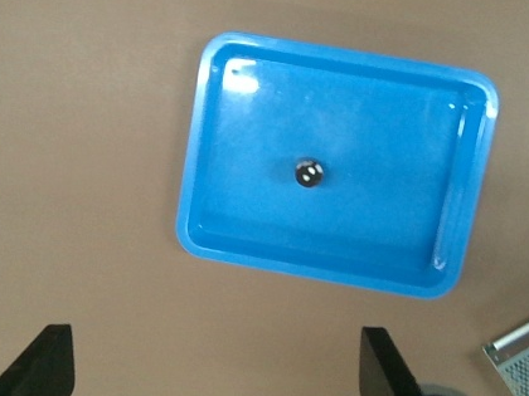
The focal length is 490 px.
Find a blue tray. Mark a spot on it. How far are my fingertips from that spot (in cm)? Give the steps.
Where the fingertips would meet: pixel (216, 354), depth ≈ 16.4 cm
Blue tray: pixel (392, 132), depth ≈ 57.4 cm
Ahead = object depth - fingertip depth = 57.4 - 16.4 = 41.0 cm
Right of the fingertips ≈ 18.1 cm
Down from the fingertips ≈ -10.6 cm
Distance = sqrt(ahead^2 + right^2 + down^2) = sqrt(41.0^2 + 18.1^2 + (-10.6)^2) = 46.1 cm
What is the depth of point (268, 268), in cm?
57.6
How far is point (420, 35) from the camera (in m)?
0.56
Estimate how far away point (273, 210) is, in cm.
59.4
